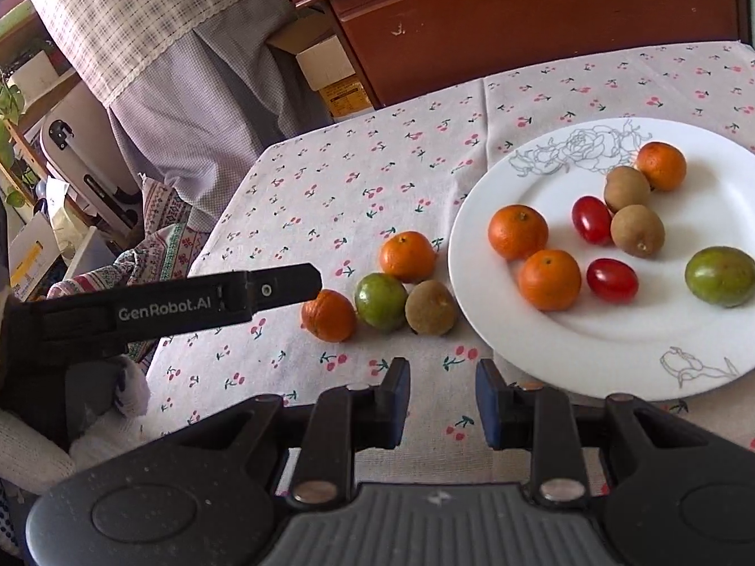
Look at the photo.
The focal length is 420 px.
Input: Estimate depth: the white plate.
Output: 160 millimeters.
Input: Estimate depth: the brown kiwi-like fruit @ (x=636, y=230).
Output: 186 millimeters.
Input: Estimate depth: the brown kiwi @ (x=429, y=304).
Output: 211 millimeters.
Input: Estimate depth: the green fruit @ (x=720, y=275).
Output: 151 millimeters.
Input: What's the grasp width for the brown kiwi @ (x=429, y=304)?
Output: 26 millimeters.
